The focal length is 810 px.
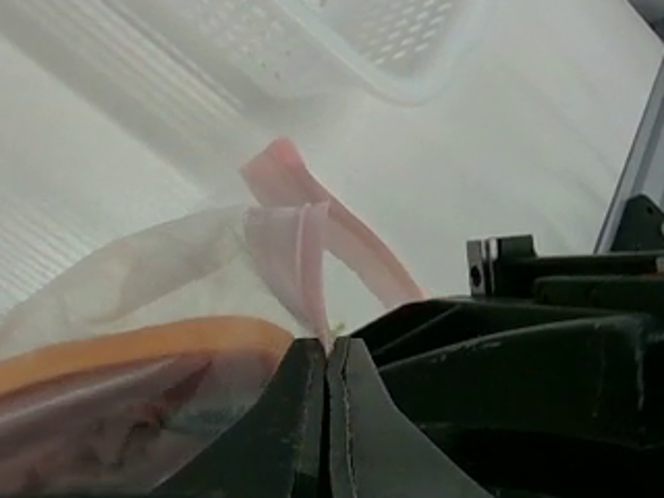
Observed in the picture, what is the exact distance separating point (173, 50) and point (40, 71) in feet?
0.23

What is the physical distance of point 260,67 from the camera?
1.330 feet

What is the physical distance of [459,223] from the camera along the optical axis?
501 mm

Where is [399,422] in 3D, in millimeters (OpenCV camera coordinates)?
(8, 22, 102)

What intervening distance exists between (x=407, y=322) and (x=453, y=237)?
0.945ft

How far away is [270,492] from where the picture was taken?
79 mm

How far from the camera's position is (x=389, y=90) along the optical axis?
34.9cm

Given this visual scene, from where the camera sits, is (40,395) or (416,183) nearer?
(40,395)

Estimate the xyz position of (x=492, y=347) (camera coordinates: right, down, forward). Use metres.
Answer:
(0.031, 0.019, 0.159)

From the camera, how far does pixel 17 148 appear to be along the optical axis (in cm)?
36.0

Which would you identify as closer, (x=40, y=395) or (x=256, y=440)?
(x=256, y=440)

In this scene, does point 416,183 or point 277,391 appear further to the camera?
point 416,183

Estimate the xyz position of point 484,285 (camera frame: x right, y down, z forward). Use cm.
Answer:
(4.2, 1.0, 22.3)

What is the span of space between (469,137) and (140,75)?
221 mm

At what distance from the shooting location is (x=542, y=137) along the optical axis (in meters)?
0.56

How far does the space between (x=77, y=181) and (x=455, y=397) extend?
258 millimetres

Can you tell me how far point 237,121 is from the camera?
428 millimetres

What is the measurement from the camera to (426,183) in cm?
49.3

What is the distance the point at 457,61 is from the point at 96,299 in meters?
0.20

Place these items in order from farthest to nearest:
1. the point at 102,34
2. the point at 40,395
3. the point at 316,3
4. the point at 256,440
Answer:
the point at 316,3 → the point at 102,34 → the point at 40,395 → the point at 256,440

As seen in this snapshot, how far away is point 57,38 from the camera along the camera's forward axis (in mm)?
382

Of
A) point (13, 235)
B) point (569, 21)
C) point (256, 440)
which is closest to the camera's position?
point (256, 440)
